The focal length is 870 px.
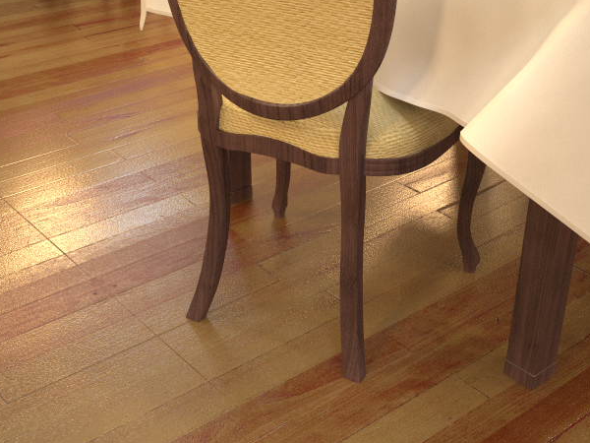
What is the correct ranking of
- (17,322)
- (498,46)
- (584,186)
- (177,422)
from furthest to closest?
(17,322) → (177,422) → (498,46) → (584,186)

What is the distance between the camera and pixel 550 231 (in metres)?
1.44

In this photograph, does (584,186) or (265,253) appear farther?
(265,253)

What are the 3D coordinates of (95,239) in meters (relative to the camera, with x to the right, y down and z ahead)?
(-0.47, 0.04, 2.06)

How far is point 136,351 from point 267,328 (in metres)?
0.27

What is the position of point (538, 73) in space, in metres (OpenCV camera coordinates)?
(0.33, -0.20, 1.18)

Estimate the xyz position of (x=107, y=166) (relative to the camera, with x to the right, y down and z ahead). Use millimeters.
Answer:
(-520, -151, 2403)

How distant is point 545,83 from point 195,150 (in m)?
1.46

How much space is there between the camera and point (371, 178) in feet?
7.68

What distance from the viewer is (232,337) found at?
1732 millimetres

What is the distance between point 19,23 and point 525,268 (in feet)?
9.04

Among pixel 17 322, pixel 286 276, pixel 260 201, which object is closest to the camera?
pixel 17 322

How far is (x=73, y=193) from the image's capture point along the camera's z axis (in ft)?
7.43

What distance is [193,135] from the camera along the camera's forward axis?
2591 mm

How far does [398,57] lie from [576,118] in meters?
0.40

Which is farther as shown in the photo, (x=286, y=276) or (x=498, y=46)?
(x=286, y=276)

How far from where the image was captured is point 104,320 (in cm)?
178

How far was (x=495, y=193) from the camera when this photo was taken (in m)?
2.27

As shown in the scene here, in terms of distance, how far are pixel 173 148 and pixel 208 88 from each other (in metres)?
0.99

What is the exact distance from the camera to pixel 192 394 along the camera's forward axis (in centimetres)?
158

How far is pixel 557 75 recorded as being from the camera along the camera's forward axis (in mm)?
1175

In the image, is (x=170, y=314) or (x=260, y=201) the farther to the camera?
(x=260, y=201)

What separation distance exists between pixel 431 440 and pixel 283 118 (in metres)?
0.60
